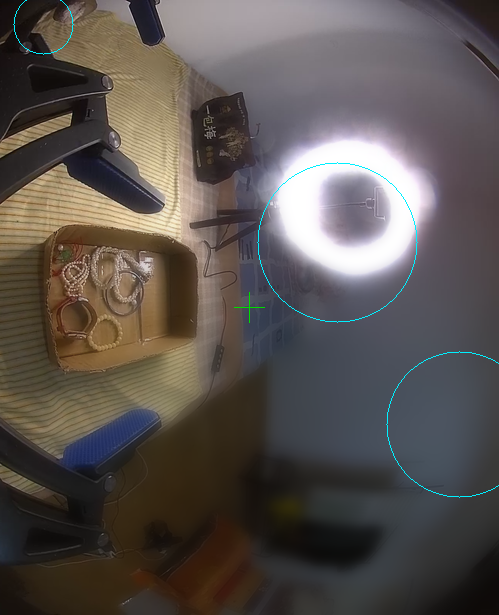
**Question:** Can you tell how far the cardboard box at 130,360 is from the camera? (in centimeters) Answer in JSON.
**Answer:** {"estimate_cm": 30.3}

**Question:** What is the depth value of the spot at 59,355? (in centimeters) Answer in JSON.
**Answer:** {"estimate_cm": 25.2}

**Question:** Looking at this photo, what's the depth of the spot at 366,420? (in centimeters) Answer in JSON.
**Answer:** {"estimate_cm": 153.5}

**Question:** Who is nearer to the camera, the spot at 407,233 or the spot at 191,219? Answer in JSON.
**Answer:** {"estimate": "spot at 407,233"}

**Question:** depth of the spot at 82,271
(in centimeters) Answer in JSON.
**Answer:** {"estimate_cm": 27.8}

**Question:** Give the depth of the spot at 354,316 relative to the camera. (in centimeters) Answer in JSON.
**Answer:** {"estimate_cm": 155.5}

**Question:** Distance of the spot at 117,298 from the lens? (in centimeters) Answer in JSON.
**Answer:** {"estimate_cm": 34.4}

